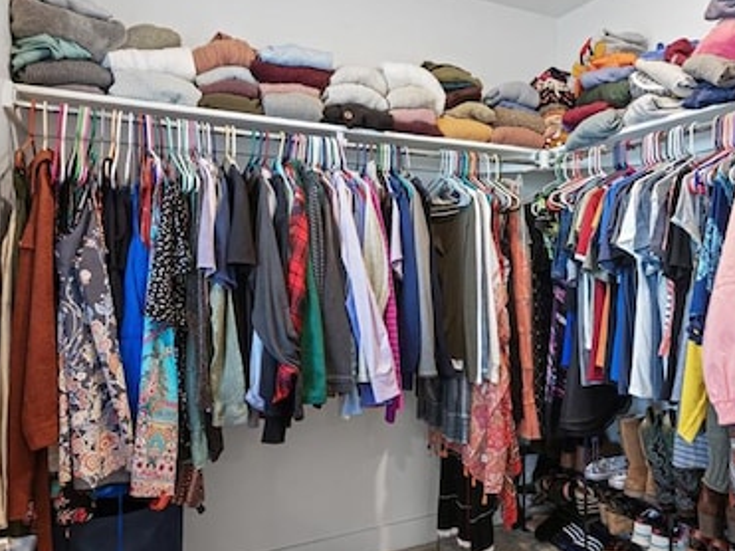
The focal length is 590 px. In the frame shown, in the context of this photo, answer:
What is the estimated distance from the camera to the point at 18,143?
215 cm

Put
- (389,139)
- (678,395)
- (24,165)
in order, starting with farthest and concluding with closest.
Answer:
(389,139), (24,165), (678,395)

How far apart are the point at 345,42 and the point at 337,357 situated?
60.3 inches

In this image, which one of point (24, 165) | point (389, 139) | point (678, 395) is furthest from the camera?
point (389, 139)

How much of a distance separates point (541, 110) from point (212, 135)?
1485 millimetres

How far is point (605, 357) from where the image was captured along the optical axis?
201cm

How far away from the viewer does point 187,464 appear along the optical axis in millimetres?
2069

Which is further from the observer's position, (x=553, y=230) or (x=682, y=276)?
(x=553, y=230)

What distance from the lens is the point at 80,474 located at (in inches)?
71.5

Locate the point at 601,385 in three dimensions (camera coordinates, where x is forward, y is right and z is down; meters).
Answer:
(2.19, 0.91, 0.43)

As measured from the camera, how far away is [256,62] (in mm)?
2350

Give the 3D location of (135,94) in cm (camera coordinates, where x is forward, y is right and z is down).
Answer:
(212, -75, -61)

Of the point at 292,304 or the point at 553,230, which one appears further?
the point at 553,230

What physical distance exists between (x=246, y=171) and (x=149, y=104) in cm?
37

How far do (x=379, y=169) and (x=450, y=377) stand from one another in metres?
0.87

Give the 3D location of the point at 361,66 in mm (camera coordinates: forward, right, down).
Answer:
(2577, -10, -903)

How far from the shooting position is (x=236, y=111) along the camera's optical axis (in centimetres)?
220

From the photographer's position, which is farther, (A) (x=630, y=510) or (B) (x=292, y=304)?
(A) (x=630, y=510)

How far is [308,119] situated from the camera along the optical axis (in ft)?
7.50

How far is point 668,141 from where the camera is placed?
6.89 feet

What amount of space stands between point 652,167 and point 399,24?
1.44m

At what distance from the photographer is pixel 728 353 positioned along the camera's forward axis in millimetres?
1416

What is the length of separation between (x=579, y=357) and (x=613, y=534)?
0.87 metres
